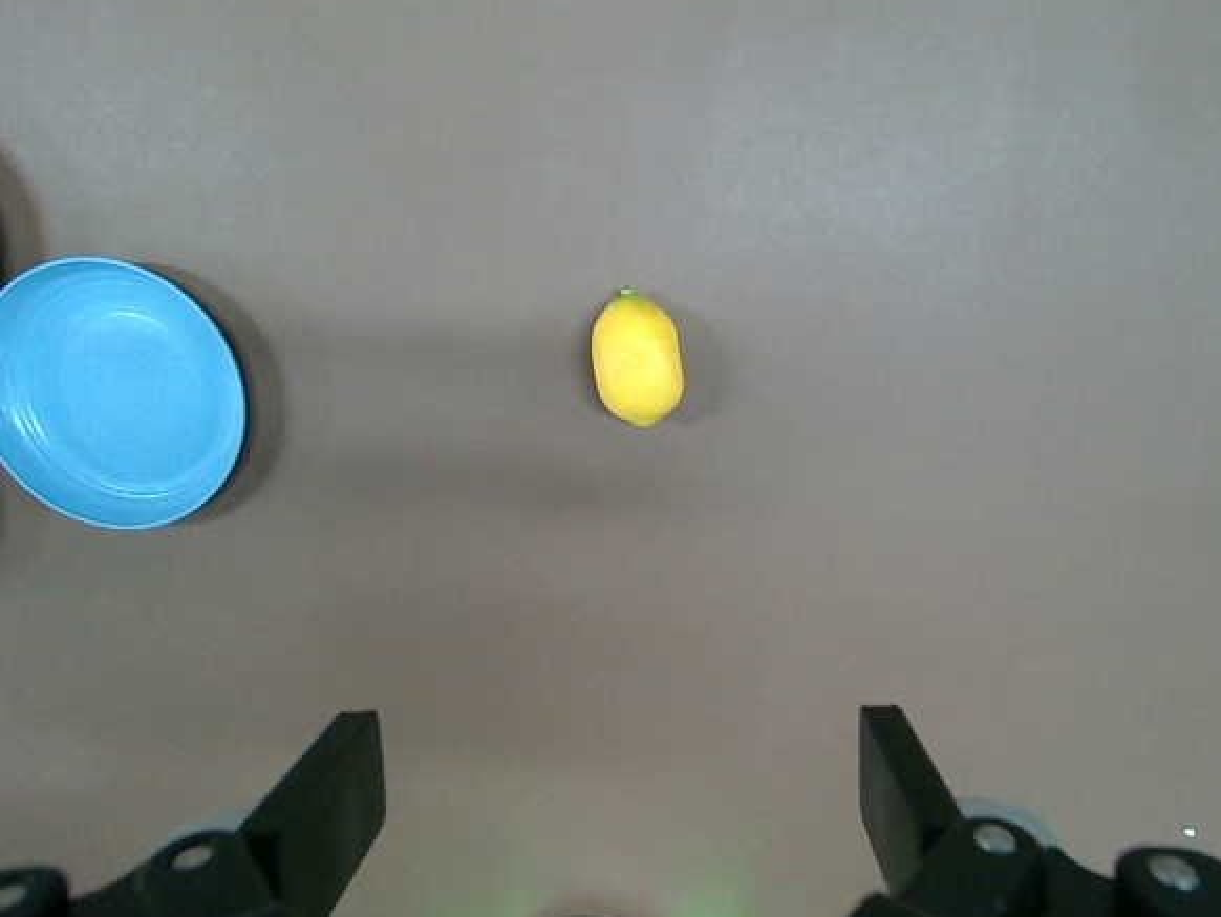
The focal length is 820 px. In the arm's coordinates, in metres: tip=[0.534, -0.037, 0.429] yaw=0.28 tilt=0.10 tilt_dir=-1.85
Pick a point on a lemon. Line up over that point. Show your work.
Lemon: at (636, 347)
Spot straight below the gripper: (687, 383)
Offset right in the image ≈ -0.031 m
Offset up in the image ≈ 0.034 m
Image right, in the arm's axes = (cos(yaw), sin(yaw)) = (cos(0.28), sin(0.28)) = (0.961, 0.276)
Image up, in the arm's axes = (-sin(yaw), cos(yaw)) = (-0.276, 0.961)
Move = offset right × image right + offset up × image up = -0.031 × (0.961, 0.276) + 0.034 × (-0.276, 0.961) = (-0.039, 0.024) m
Goal = tip + move = (0.534, -0.037) + (-0.039, 0.024) = (0.495, -0.013) m
Length of the move = √((-0.039)² + 0.024²) = 0.046 m
Lined up before moving (within 0.02 m)? 0.046 ≥ 0.02, so no
